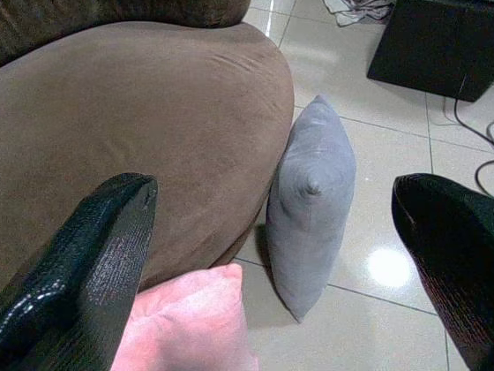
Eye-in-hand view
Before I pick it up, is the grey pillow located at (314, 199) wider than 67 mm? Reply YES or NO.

YES

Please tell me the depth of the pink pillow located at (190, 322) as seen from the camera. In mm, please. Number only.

439

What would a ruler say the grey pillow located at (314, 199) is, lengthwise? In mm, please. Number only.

410

